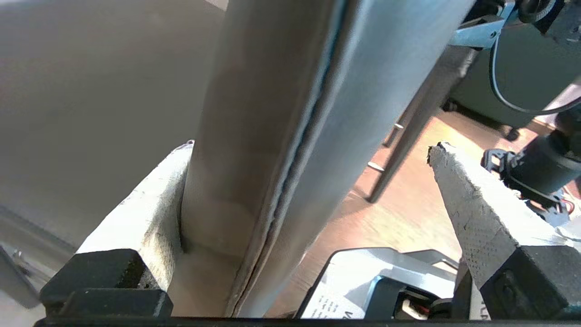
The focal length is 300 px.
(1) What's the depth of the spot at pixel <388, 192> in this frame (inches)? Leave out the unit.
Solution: 45.5
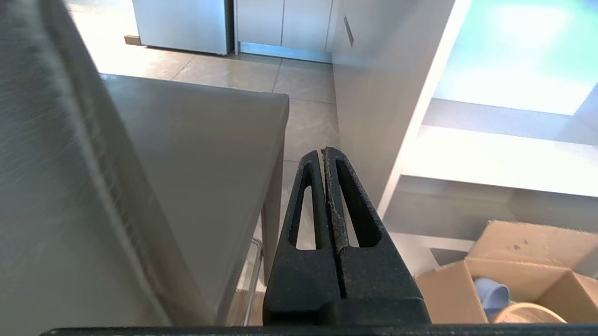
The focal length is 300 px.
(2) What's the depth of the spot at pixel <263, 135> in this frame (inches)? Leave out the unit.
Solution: 13.6
